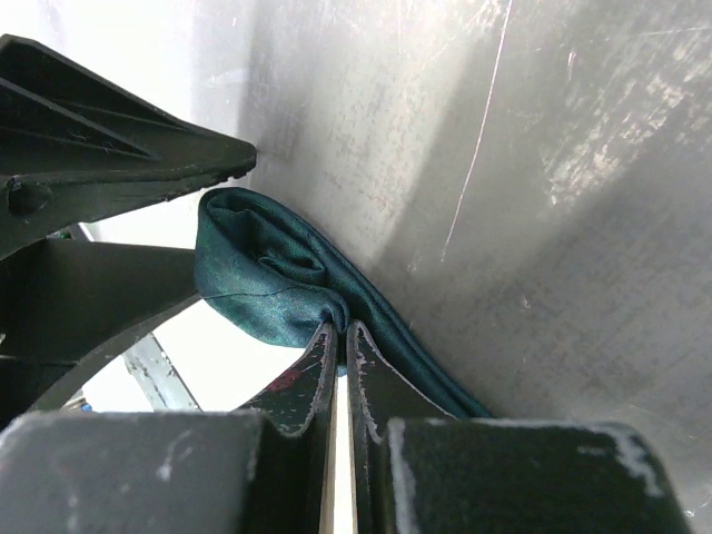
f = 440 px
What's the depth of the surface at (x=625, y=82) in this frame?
3 inches

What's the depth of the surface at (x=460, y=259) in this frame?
5 inches

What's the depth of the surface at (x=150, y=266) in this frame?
7 inches

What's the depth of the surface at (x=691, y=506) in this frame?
4 inches

